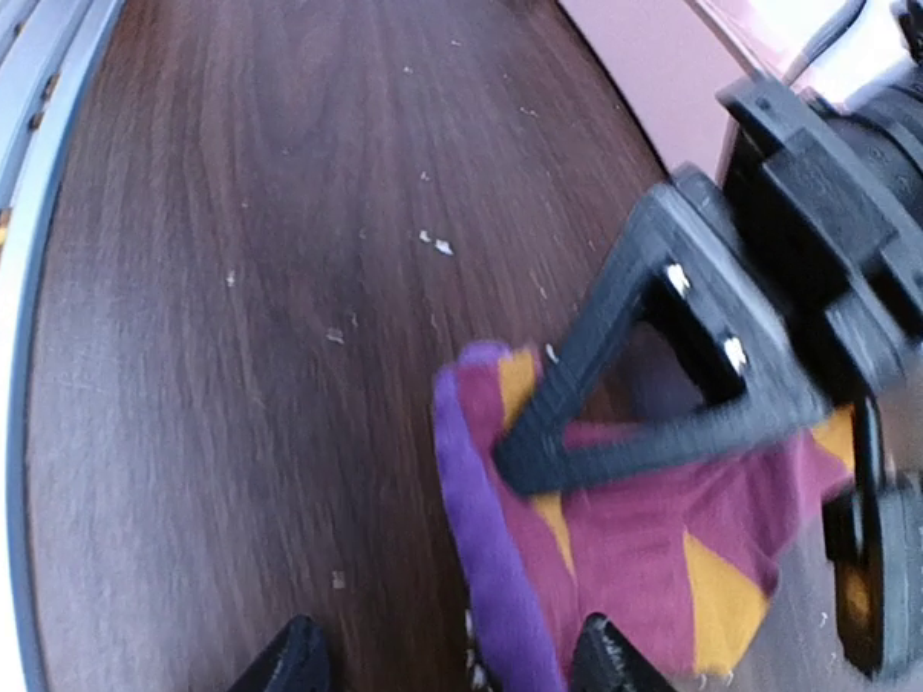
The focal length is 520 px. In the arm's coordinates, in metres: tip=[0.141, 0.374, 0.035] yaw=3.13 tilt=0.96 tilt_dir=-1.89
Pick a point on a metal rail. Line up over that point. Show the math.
Metal rail: at (5, 306)
Spot straight below the gripper: (406, 637)
Error right in the image: about -0.117 m
Error up in the image: about 0.070 m
Image right, in the arm's axes = (cos(yaw), sin(yaw)) = (cos(3.13), sin(3.13)) = (-1.000, 0.012)
Image up, in the arm's axes = (-sin(yaw), cos(yaw)) = (-0.012, -1.000)
Move = error right * image right + error up * image up = -0.117 * (-1.000, 0.012) + 0.070 * (-0.012, -1.000) = (0.116, -0.071) m
Target = tip + move = (0.141, 0.374) + (0.116, -0.071) = (0.257, 0.303) m
Length of the move = sqrt(0.116^2 + (-0.071)^2) = 0.136 m
Already lined up (within 0.02 m)? 0.136 >= 0.02, so no
